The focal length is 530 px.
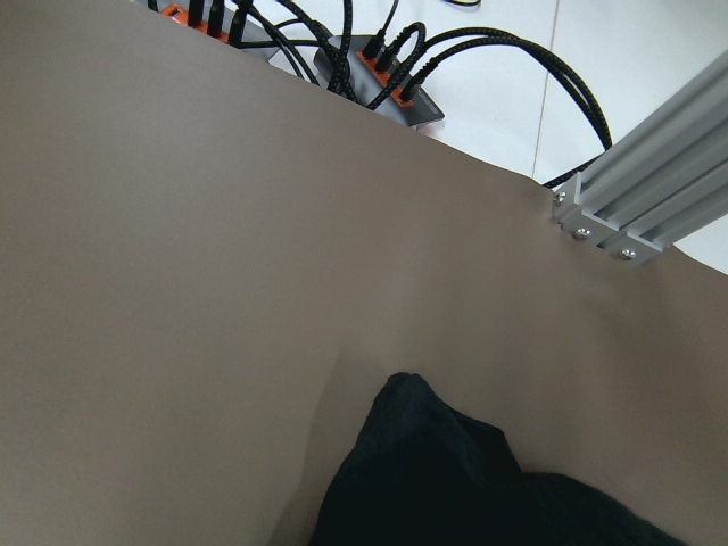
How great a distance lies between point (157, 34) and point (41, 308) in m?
0.173

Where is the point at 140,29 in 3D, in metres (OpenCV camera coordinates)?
(-0.129, -0.143, 0.304)

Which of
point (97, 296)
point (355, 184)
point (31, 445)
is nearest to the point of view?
point (31, 445)

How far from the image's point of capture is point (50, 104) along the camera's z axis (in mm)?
269

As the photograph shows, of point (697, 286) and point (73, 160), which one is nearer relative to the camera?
point (73, 160)

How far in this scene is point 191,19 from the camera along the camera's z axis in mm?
364

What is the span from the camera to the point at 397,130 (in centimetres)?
33.6

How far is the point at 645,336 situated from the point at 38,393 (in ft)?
1.091

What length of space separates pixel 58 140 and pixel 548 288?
0.282 metres

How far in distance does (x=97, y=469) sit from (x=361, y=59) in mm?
334

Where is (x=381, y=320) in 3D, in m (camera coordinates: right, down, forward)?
(0.009, 0.023, 0.281)

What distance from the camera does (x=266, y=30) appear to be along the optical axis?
14.68 inches

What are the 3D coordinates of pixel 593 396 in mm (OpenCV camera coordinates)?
(131, 69, 304)

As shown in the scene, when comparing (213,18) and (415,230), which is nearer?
(415,230)

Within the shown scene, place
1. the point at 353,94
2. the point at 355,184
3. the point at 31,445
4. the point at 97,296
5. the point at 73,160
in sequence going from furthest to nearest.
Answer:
the point at 353,94
the point at 355,184
the point at 73,160
the point at 97,296
the point at 31,445

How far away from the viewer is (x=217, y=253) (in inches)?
10.51

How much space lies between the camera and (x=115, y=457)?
21.8 centimetres

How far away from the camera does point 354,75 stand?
40.7 cm

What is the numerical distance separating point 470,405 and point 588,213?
0.142 metres

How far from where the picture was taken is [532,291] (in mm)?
319

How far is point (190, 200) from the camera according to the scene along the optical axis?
0.273 m

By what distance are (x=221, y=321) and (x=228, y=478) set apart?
0.234 ft

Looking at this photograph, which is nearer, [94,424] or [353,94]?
[94,424]
